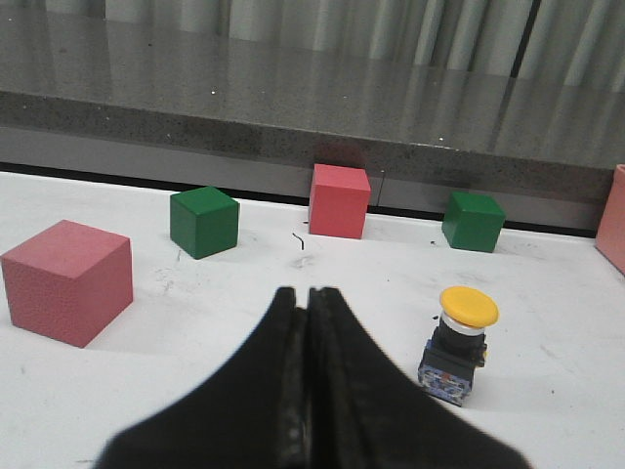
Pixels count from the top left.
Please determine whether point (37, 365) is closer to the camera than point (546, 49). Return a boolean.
true
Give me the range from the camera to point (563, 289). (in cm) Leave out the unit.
49.5
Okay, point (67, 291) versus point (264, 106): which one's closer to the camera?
point (67, 291)
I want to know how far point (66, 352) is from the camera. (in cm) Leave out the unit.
33.4
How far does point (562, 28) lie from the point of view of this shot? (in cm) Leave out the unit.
111.9
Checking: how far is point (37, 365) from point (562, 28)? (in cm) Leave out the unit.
122.3
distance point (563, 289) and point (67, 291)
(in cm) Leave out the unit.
45.5
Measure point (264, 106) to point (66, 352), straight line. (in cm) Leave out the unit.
38.0
